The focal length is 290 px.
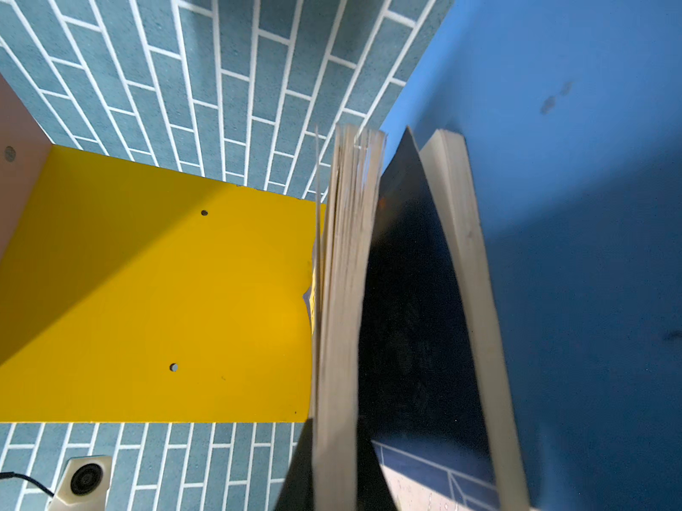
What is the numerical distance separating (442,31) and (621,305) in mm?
153

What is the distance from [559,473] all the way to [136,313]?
0.26 metres

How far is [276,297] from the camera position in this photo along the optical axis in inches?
10.40

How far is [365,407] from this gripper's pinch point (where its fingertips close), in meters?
0.07

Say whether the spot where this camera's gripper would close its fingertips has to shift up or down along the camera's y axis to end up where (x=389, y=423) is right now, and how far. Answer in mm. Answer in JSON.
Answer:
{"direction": "down", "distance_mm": 21}

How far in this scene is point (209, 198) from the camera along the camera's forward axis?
0.28 meters

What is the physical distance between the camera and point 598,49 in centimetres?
8.4

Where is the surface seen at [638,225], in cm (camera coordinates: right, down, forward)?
(6.8, -0.6, 6.9)

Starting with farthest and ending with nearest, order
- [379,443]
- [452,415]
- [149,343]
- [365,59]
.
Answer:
[365,59], [149,343], [379,443], [452,415]

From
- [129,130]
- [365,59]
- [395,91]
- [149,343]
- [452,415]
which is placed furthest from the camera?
[129,130]

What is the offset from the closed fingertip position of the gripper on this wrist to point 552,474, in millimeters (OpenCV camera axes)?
(60, 0, -16)

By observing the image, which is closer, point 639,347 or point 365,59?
point 639,347

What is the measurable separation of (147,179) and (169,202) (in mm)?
29

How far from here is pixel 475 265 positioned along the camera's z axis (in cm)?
10.6

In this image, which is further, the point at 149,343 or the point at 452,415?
the point at 149,343

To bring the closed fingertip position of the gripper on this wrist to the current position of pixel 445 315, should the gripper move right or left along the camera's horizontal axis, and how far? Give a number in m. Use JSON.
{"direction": "right", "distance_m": 0.042}

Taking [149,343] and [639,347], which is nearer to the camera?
[639,347]

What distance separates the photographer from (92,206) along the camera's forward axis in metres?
0.24

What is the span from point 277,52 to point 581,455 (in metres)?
0.41

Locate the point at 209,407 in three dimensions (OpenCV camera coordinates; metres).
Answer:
(-0.103, 0.111, 0.216)

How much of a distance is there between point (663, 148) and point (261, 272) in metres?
0.25

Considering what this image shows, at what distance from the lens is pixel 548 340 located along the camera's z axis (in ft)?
0.27

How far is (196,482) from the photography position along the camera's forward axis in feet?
1.74

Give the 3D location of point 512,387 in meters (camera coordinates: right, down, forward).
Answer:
(0.053, 0.039, 0.091)

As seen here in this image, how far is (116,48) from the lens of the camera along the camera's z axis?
1.136ft

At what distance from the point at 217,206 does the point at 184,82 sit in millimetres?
222

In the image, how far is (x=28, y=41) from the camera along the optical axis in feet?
1.11
